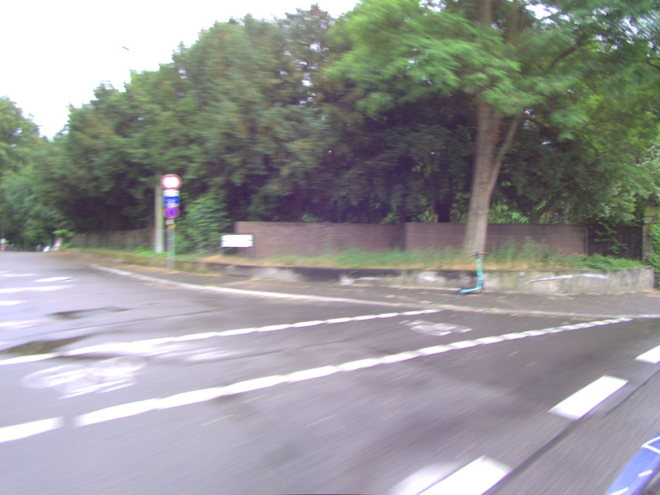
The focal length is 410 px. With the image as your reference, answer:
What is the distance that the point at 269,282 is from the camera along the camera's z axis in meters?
13.2

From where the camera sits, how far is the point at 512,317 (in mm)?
9127

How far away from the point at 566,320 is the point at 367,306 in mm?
4377

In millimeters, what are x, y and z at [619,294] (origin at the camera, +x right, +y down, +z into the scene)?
(9822, 1524, 13991)

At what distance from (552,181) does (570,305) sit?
16.5 ft

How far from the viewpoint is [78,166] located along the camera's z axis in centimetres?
2379

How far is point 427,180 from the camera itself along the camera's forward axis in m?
18.4

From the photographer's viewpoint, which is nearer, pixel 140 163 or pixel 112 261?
pixel 140 163

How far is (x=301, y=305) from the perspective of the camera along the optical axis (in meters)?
10.0

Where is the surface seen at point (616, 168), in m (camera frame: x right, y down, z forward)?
(9.64, -2.57, 13.84)

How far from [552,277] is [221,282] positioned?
35.6 ft

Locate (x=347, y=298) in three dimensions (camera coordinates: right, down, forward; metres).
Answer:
(0.44, 1.28, 10.67)

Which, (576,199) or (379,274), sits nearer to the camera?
(379,274)

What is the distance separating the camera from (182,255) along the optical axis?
1750cm

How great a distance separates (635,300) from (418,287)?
22.2 ft

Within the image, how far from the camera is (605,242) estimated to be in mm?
18497

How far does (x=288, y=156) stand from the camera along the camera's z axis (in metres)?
14.8

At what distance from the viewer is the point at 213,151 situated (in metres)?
15.1

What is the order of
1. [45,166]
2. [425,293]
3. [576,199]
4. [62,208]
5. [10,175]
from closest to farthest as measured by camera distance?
[425,293], [576,199], [45,166], [62,208], [10,175]

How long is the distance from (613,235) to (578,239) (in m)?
1.42

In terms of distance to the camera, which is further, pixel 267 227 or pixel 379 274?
pixel 267 227

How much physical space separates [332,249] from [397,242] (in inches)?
118

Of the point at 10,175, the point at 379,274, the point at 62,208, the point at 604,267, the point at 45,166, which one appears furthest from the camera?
the point at 10,175
